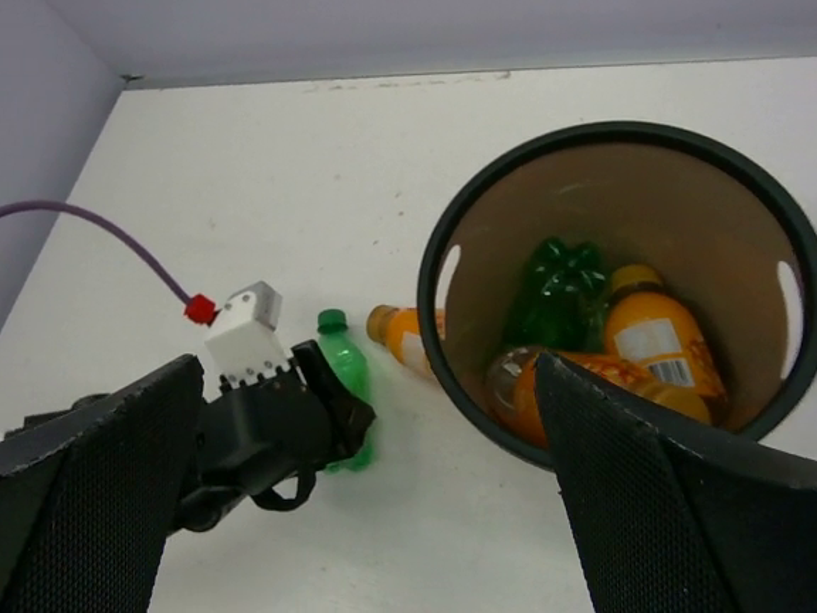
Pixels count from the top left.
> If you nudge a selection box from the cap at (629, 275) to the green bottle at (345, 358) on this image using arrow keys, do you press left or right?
Left
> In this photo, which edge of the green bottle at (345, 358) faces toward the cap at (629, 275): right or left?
Right
